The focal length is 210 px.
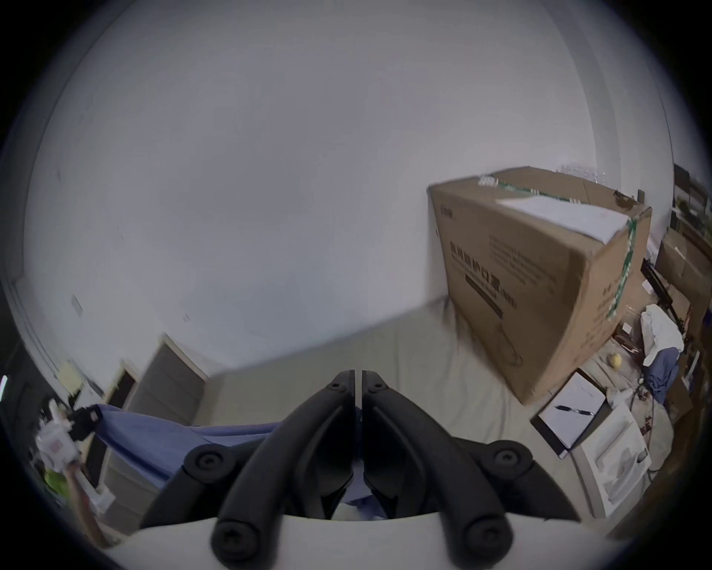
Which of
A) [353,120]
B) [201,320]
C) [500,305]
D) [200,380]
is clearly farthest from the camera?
[200,380]

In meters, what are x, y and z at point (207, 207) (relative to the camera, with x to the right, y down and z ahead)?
(-0.546, -0.286, 0.618)

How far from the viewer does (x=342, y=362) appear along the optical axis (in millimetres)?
853

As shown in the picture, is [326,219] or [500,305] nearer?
[500,305]

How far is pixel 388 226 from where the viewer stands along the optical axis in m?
0.749

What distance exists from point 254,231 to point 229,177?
0.220 meters

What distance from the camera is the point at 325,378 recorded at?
809mm

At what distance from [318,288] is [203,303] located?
55.9cm

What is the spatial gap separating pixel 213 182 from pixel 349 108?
524 millimetres

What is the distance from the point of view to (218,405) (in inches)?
33.08

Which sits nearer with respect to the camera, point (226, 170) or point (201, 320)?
point (226, 170)

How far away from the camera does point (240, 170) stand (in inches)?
22.83

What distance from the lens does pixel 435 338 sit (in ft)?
2.550

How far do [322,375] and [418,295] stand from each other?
1.777 feet

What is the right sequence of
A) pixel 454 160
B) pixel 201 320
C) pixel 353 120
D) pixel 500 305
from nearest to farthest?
pixel 500 305, pixel 353 120, pixel 454 160, pixel 201 320

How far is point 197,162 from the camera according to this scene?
52.7 cm

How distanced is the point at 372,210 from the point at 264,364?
3.012ft

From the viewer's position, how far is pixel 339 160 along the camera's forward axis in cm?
61.5

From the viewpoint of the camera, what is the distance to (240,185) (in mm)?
605

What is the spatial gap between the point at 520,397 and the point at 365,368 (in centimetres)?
56.3

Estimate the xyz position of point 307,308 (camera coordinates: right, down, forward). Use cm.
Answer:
(-20.5, 9.9, 88.7)

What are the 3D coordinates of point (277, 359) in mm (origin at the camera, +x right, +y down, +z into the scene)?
(-402, 384, 1003)

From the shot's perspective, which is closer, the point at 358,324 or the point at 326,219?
the point at 326,219
